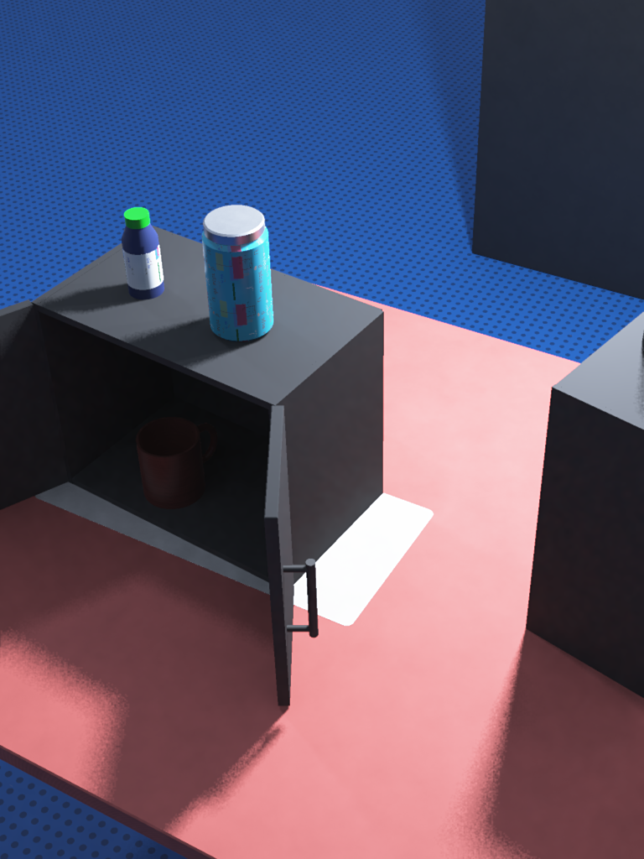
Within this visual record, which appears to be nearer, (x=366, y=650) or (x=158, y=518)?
(x=366, y=650)

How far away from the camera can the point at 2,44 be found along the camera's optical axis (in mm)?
4693

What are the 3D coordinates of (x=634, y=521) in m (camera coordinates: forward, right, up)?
(1.376, 0.332, -0.097)

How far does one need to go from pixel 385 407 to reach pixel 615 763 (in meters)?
0.69

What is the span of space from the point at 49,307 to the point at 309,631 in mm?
530

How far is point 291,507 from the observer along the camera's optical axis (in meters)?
1.58

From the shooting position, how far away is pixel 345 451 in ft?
5.42

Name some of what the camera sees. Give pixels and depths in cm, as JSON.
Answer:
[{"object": "bottle", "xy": [142, 256], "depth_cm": 159.9}]

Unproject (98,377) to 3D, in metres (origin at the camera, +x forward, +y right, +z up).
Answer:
(1.792, -0.309, 0.071)

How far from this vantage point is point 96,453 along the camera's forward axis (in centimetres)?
184.8

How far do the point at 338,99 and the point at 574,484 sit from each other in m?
3.09

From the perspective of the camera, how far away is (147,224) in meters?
1.59

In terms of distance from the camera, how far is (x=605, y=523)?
1408 millimetres

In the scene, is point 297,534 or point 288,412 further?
point 297,534

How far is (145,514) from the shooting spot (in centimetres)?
176.0

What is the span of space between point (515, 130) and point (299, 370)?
6.241 feet

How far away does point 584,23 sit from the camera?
116.93 inches

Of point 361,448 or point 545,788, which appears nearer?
point 545,788
